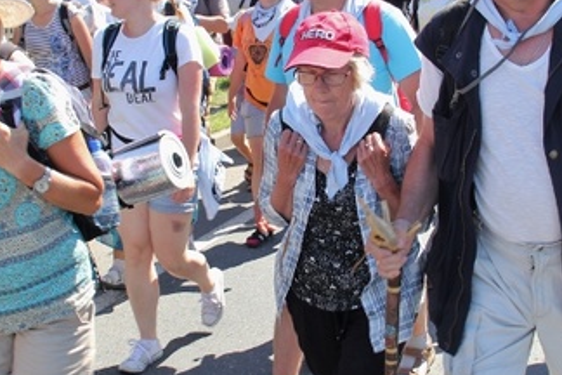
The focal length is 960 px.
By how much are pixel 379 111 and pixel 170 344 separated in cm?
235

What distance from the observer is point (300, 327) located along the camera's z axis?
3.39 metres

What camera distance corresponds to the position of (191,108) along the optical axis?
4.61 m

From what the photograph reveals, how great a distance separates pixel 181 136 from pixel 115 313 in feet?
4.82

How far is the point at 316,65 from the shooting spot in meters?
3.05

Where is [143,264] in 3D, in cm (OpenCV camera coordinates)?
(-68, 38, 473)

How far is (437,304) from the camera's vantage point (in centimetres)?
291

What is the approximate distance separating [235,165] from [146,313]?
15.0 feet

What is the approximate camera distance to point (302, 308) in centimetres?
334

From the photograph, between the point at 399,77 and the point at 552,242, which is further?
the point at 399,77

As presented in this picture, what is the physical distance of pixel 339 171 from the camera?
3216 millimetres

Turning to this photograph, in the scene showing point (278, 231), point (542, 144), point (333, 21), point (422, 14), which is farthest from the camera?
point (422, 14)

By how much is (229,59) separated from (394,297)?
4.46 m

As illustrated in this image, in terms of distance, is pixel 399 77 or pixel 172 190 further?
pixel 399 77

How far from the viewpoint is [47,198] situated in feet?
9.35

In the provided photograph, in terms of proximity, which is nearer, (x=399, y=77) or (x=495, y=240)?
(x=495, y=240)

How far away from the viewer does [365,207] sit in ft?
9.32

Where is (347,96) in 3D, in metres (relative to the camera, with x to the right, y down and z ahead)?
(0.22, -0.30, 3.19)

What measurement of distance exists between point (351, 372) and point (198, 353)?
2018 millimetres

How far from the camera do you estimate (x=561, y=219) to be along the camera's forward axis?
2612 millimetres

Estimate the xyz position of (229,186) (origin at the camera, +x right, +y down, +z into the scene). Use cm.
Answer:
(-45, -1, 851)

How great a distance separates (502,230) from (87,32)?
451cm

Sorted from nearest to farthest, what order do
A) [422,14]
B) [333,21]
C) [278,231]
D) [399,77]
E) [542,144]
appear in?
[542,144] → [333,21] → [399,77] → [278,231] → [422,14]
